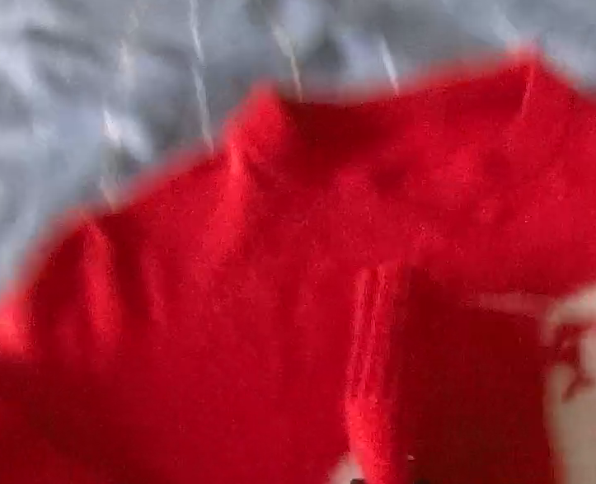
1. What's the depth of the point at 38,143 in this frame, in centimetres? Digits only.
27.2
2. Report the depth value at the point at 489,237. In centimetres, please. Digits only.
18.5
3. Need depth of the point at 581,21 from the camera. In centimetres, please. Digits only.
33.0
